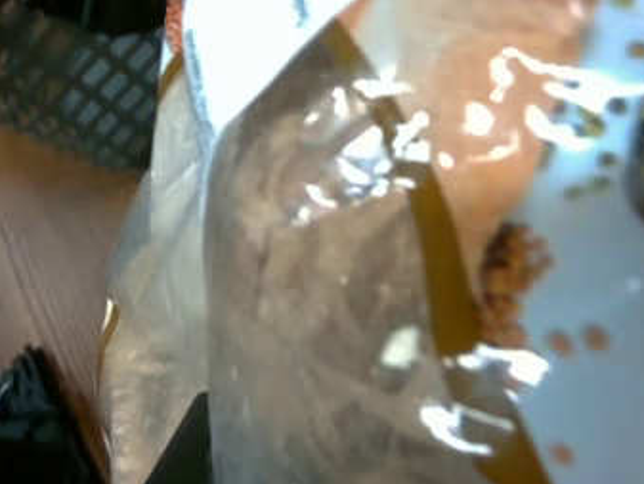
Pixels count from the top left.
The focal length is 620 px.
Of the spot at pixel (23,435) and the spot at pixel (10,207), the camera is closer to the spot at pixel (23,435).
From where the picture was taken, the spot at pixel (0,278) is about 73.4 centimetres away.
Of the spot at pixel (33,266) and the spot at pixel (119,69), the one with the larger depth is the spot at pixel (33,266).
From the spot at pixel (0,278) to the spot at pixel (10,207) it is 10.3 centimetres.
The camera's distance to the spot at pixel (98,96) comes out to 55.3 centimetres.
